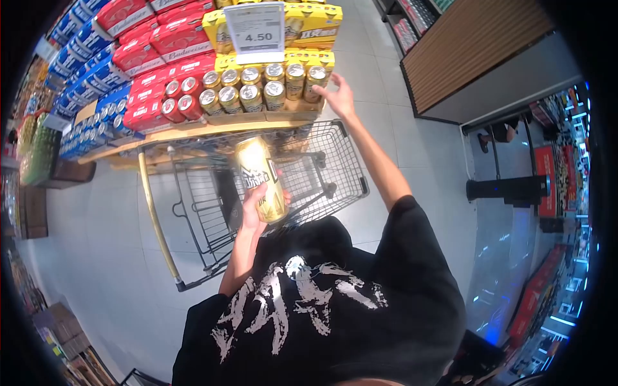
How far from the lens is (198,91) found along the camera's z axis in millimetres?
505

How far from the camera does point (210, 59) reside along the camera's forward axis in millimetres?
497

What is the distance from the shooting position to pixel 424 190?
65.30 inches

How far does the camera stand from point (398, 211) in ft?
1.205

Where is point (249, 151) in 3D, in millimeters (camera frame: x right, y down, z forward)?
(-95, -72, 342)

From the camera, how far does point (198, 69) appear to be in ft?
1.627

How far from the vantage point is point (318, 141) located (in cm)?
100.8

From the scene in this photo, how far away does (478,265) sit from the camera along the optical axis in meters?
1.467

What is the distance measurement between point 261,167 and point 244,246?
0.172 meters

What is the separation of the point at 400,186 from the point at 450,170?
1.655 m

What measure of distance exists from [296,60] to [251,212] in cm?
48.4

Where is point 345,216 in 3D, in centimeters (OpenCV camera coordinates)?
(33.8, 19.2, 150.8)

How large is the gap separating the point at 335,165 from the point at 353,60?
169.6 centimetres

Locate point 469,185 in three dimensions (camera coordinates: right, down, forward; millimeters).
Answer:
(1690, -59, 1459)

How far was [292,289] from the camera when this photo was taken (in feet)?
1.081

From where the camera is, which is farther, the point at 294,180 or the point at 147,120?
the point at 294,180

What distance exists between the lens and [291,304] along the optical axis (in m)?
0.281

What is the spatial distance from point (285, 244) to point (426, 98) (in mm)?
1528

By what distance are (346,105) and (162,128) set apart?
65.5cm
